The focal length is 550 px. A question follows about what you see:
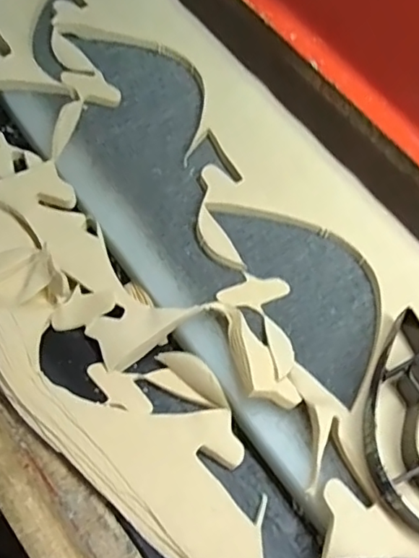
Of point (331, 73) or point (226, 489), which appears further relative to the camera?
point (331, 73)

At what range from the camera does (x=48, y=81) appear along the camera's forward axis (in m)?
0.68

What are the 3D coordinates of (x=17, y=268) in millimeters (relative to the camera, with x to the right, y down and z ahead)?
(-194, -7, 555)

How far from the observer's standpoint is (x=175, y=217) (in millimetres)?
611

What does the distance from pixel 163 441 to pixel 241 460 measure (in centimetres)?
7.6

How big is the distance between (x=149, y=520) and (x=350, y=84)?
0.47 m

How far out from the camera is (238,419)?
1.623 feet

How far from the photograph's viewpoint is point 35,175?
0.61 meters

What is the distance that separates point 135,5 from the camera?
754 mm

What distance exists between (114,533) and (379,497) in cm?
23.0

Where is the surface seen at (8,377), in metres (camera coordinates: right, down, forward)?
(-0.181, 0.090, 0.476)

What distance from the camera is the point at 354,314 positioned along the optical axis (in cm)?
56.3

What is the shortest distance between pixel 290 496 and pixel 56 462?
0.712ft

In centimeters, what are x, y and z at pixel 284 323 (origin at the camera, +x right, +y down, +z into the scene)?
(7.5, 4.8, 55.1)

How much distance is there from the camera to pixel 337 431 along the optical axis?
475 millimetres

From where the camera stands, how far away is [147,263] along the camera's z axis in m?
0.58

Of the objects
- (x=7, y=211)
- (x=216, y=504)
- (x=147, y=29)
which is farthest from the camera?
(x=147, y=29)

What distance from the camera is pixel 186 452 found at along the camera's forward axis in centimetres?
48.0

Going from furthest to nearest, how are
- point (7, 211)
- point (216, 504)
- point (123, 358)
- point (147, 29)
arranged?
point (147, 29) > point (7, 211) > point (123, 358) > point (216, 504)

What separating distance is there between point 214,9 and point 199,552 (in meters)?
0.76

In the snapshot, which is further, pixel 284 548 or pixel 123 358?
pixel 123 358

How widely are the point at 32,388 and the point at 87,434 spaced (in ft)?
0.21

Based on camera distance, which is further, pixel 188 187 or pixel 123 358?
pixel 188 187
